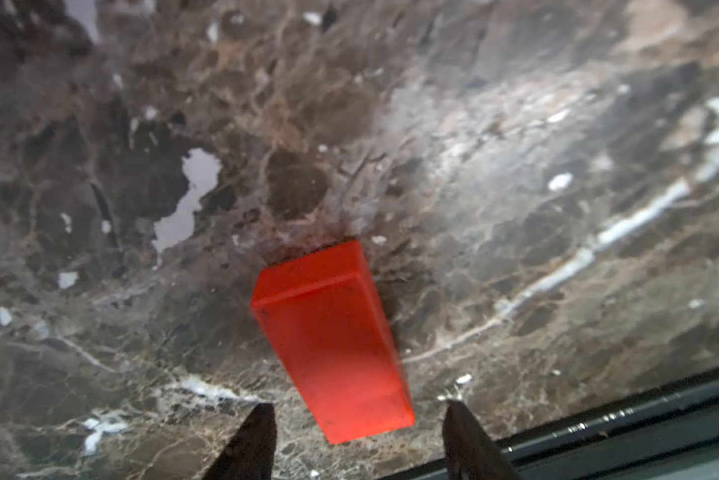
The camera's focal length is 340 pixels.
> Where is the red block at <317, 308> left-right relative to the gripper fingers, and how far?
1.0 cm left
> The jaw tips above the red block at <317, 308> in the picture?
no
